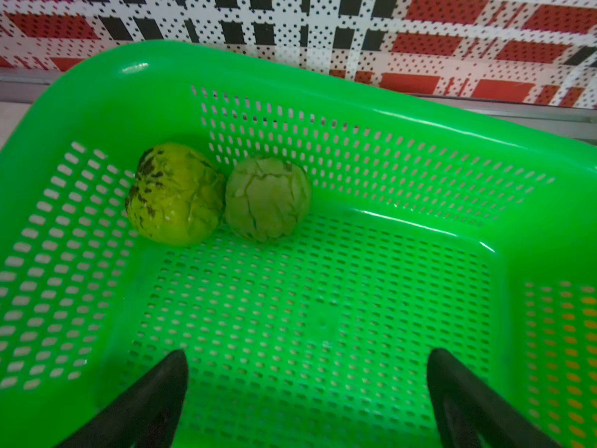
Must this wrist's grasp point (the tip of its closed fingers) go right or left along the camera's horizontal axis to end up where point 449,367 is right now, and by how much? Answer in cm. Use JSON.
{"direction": "right", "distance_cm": 4.7}

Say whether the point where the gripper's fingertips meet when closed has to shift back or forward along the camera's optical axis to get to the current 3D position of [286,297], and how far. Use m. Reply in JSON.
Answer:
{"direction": "forward", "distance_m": 0.108}

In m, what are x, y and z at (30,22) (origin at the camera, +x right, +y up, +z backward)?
(-0.250, 0.176, -0.242)

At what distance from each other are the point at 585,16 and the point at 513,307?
25.5 centimetres

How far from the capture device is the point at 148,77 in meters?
0.160

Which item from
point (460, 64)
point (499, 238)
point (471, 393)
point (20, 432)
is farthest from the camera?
point (460, 64)

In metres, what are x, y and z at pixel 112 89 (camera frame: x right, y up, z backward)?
(-0.112, 0.076, -0.155)

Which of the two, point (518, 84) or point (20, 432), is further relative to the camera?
point (518, 84)

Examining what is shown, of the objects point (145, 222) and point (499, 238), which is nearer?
point (145, 222)

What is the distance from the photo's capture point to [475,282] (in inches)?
8.32

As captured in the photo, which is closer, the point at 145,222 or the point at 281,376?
the point at 145,222

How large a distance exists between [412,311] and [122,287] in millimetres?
228

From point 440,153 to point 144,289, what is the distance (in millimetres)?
236

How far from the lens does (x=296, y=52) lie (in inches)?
10.41

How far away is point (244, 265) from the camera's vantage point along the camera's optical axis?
0.689 ft

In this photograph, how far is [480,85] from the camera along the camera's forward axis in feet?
0.955

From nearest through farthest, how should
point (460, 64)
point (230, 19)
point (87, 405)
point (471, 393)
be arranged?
point (471, 393) < point (87, 405) < point (230, 19) < point (460, 64)

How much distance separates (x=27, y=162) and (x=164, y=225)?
6.9 cm

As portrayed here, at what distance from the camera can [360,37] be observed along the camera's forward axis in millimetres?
249

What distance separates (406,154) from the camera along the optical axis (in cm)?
16.8

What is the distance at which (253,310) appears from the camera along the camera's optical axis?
0.659 ft

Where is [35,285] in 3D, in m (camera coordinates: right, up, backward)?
(-0.146, -0.032, -0.145)

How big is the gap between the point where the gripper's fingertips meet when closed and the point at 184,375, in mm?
46

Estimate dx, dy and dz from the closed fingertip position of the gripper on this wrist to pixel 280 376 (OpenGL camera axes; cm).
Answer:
(-1.6, -5.7, -9.4)

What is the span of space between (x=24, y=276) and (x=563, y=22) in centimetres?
45.0

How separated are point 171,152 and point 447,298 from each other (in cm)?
23.6

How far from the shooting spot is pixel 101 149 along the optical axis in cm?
16.6
